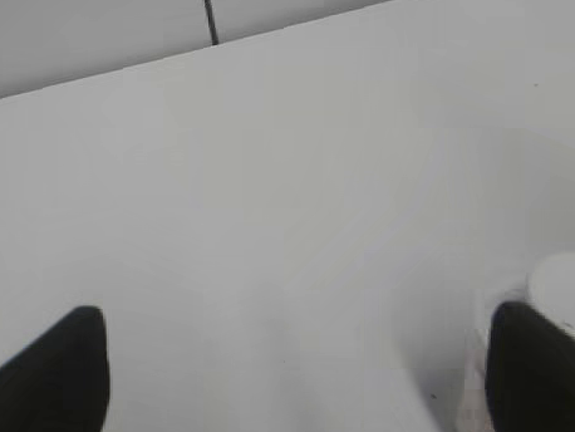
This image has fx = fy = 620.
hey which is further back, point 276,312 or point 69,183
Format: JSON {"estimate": "point 69,183"}
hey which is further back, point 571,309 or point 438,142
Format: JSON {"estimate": "point 438,142"}
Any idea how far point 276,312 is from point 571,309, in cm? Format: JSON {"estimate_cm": 19.4}
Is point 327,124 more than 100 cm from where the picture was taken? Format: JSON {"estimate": false}
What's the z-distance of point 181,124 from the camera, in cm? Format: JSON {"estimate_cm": 52.4}
